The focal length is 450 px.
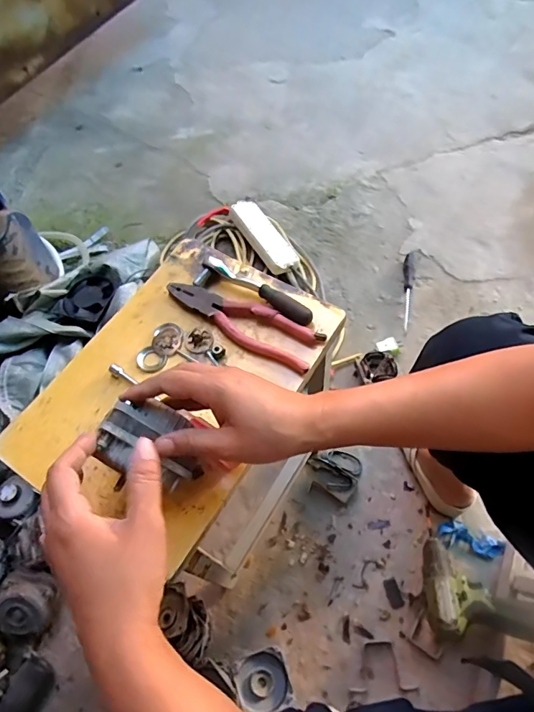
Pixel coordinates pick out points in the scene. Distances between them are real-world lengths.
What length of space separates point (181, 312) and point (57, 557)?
0.989ft

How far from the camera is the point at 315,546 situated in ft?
2.63

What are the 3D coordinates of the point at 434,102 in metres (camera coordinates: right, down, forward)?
(0.530, -0.801, 1.434)

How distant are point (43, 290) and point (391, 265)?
0.80 m

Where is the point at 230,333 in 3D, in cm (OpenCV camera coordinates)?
(-4.1, -2.5, 50.3)

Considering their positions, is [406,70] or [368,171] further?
[406,70]

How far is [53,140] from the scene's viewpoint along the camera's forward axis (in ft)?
4.59

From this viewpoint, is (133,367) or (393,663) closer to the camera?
(133,367)

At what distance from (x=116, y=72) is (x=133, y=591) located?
5.857 feet

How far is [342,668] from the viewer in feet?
2.34

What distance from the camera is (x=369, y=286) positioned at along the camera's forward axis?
1084mm

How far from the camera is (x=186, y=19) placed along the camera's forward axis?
1.65 m

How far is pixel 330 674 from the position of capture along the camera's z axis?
71.3 centimetres

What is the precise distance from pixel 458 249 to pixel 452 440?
869 millimetres

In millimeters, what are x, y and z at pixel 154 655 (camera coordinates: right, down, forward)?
(-65, 174, 263)

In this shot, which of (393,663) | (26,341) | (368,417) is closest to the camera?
(368,417)

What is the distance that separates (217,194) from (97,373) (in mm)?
940

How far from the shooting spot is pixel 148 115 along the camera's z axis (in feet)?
4.85

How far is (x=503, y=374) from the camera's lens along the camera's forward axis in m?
0.34

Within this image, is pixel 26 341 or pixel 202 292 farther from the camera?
pixel 26 341

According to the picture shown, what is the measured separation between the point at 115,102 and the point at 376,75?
2.901 feet

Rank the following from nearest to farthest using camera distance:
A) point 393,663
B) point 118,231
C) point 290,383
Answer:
point 290,383 → point 393,663 → point 118,231

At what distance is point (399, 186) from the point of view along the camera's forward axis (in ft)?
3.96
